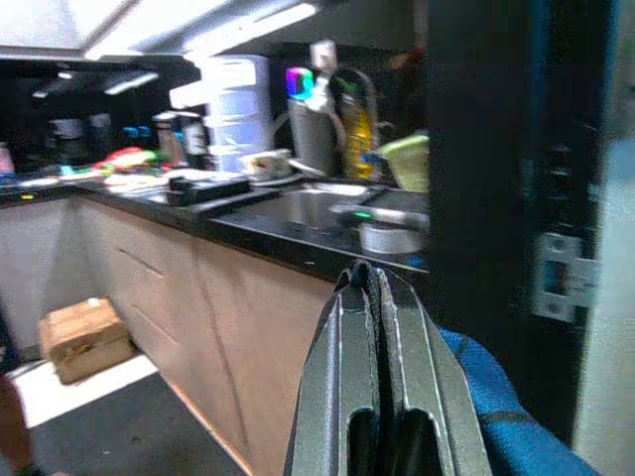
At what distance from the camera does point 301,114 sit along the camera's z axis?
3.940ft

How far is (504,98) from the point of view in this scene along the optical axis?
29.9 centimetres

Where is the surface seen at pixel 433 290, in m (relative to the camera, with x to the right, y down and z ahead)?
(0.106, 0.049, 0.391)

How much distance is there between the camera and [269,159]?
3.949ft

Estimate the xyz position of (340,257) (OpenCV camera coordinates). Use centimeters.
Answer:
(2.5, 2.4, 54.6)

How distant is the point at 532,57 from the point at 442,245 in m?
0.164

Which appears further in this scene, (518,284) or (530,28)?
(518,284)

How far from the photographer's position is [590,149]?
0.277 meters

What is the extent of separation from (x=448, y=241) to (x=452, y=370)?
0.306 meters

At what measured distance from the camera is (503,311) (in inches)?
13.24

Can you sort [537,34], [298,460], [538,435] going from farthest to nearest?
[537,34] → [538,435] → [298,460]

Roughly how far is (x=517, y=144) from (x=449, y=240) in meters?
0.100

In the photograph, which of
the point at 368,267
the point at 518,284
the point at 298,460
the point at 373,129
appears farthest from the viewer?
the point at 373,129

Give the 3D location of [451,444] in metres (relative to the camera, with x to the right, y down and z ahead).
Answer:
(0.019, 0.030, 0.060)

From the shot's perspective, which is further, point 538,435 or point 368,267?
point 368,267

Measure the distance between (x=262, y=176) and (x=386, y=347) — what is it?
3.816 ft

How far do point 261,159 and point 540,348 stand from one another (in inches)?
39.49

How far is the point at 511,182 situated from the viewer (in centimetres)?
30.8

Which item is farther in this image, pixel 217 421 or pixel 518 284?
pixel 217 421

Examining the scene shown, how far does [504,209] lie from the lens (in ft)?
1.036

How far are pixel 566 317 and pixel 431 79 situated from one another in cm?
22.1

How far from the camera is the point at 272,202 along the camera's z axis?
0.883 meters

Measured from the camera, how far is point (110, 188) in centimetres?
135.6
